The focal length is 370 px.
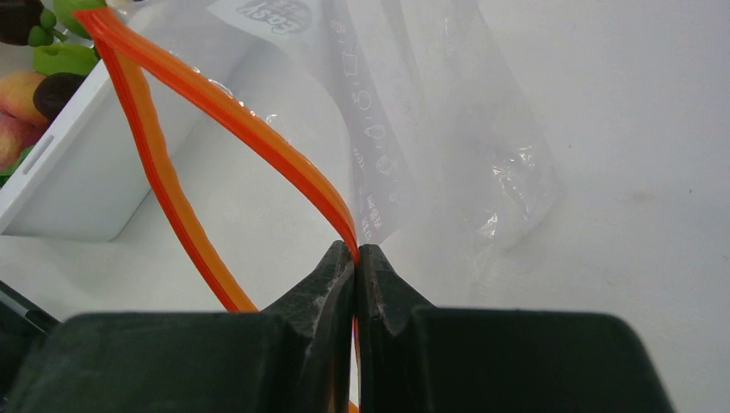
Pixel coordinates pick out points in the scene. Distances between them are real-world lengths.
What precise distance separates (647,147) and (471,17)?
0.22m

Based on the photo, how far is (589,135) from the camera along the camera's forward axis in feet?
1.13

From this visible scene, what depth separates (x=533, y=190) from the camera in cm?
34.4

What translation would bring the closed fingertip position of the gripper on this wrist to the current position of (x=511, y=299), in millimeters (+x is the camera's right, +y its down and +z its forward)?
(133, 65, 174)

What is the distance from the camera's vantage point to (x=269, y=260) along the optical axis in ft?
1.27

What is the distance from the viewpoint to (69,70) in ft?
1.55

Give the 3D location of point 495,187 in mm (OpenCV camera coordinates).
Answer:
(127, -17, 353)

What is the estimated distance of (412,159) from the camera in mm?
380

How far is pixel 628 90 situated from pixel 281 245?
1.222 ft

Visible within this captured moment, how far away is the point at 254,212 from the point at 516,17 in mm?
354

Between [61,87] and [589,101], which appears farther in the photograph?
[61,87]

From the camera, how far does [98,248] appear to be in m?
0.44

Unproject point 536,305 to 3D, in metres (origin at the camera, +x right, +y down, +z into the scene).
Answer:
(0.150, 0.087, 0.317)

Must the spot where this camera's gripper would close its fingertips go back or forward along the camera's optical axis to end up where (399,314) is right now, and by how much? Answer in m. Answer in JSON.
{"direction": "back", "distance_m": 0.069}

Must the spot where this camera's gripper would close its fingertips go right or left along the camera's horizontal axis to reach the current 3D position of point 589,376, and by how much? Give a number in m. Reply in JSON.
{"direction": "right", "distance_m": 0.022}

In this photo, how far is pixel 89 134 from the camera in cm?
33.3

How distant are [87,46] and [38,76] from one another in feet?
0.24

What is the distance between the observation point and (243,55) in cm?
46.3

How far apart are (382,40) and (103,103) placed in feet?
0.92

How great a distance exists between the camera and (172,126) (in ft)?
1.38

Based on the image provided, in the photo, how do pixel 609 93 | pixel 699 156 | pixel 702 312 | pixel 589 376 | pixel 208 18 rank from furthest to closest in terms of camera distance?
pixel 208 18 > pixel 609 93 > pixel 699 156 > pixel 702 312 > pixel 589 376

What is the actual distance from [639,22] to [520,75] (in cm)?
12.3

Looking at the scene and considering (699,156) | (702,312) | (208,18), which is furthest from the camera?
(208,18)

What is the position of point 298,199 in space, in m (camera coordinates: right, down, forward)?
(-0.069, -0.006, 0.400)

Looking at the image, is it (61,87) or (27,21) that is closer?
(27,21)

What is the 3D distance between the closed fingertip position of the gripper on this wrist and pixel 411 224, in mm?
219
